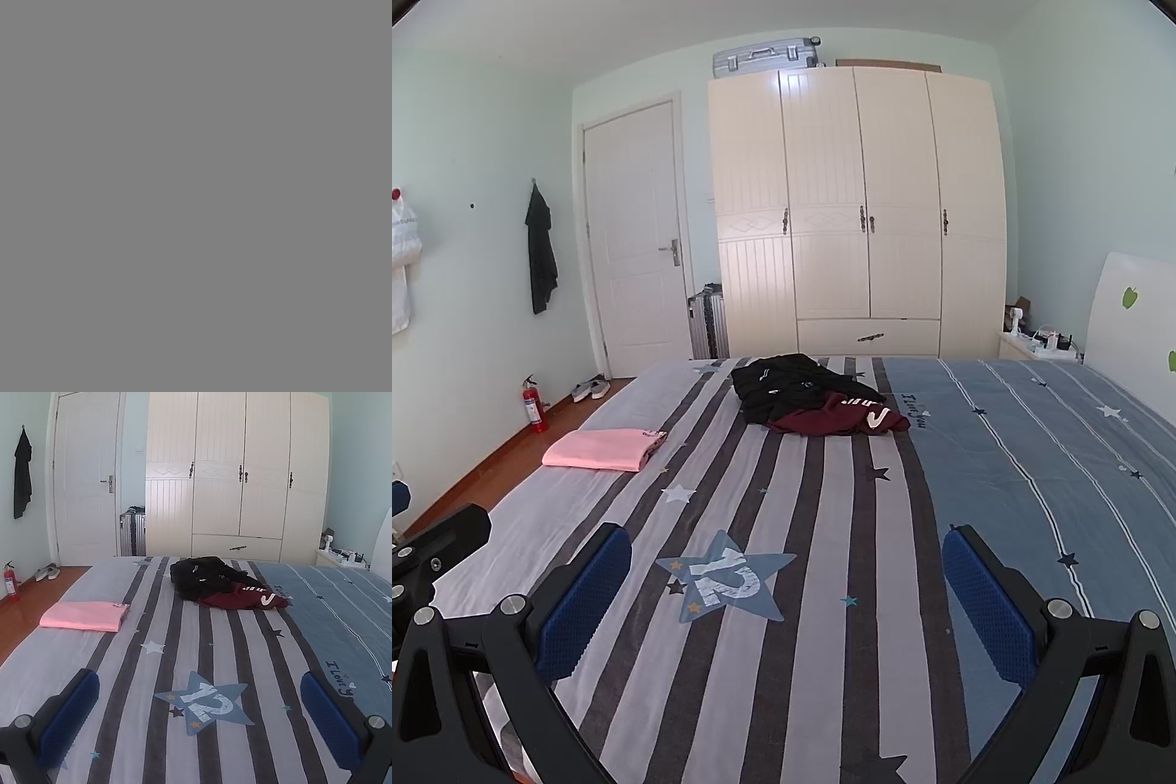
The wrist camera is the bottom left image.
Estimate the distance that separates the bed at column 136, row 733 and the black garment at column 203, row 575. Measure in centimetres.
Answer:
64.5
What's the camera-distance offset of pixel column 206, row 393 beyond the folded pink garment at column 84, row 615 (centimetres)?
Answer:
70.3
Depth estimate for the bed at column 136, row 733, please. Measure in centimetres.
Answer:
39.3
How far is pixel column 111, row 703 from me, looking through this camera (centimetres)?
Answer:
45.9
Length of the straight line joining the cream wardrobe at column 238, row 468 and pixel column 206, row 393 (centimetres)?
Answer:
71.0
